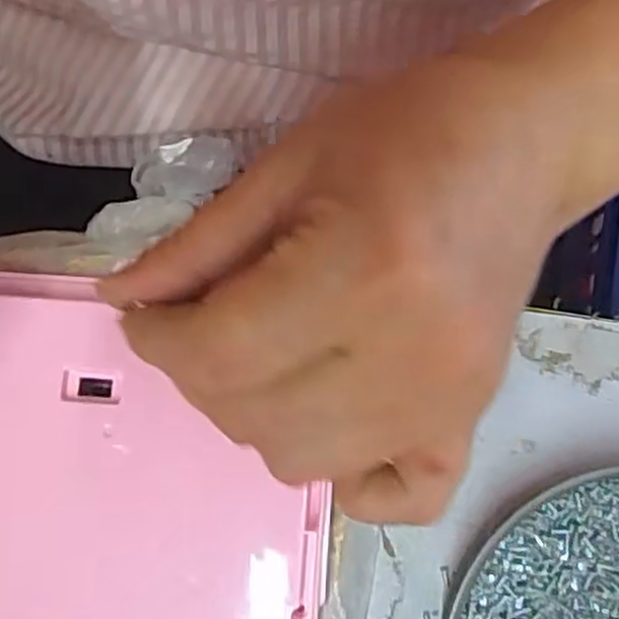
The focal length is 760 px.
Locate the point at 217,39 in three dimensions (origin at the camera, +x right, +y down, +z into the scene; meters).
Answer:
(-0.032, -0.094, 0.269)

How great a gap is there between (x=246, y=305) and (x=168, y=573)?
0.096m

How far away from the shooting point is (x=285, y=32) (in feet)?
0.891

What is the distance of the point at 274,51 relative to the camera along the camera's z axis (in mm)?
276

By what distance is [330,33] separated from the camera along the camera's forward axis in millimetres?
275

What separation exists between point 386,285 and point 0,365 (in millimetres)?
134

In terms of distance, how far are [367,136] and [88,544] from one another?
0.137m

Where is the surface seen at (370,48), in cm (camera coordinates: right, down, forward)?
(2.3, -9.6, 28.3)

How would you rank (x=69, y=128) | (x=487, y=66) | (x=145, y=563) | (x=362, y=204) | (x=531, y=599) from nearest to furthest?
(x=362, y=204) → (x=487, y=66) → (x=145, y=563) → (x=531, y=599) → (x=69, y=128)

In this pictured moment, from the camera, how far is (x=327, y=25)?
273 millimetres

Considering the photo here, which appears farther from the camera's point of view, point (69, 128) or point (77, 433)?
point (69, 128)

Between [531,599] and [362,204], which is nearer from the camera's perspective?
[362,204]

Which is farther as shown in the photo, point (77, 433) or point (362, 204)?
point (77, 433)

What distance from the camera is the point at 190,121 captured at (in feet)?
1.055

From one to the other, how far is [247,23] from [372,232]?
0.146 m

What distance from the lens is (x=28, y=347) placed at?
22.8cm

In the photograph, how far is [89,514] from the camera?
217 mm

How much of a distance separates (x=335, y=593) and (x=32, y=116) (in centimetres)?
23.6

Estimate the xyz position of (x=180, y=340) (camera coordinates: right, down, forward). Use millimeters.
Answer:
(-29, 7, 169)

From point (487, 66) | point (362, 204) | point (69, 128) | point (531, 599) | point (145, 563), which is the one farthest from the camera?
point (69, 128)

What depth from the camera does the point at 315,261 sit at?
151mm

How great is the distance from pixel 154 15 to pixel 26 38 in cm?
10.1

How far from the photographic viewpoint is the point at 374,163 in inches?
6.33
